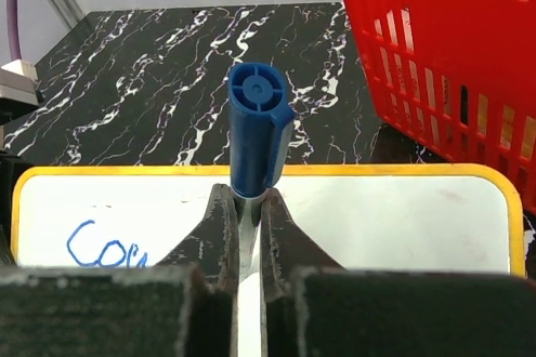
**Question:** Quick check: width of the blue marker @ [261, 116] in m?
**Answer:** 0.013

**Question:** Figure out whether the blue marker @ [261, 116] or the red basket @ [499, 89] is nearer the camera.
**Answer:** blue marker

